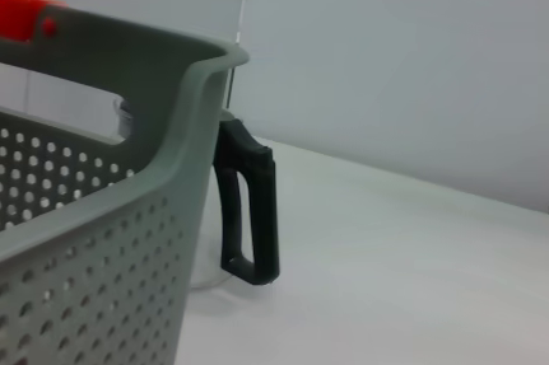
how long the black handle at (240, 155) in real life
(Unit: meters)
0.105 m.

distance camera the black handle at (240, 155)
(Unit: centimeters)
49.0 cm.

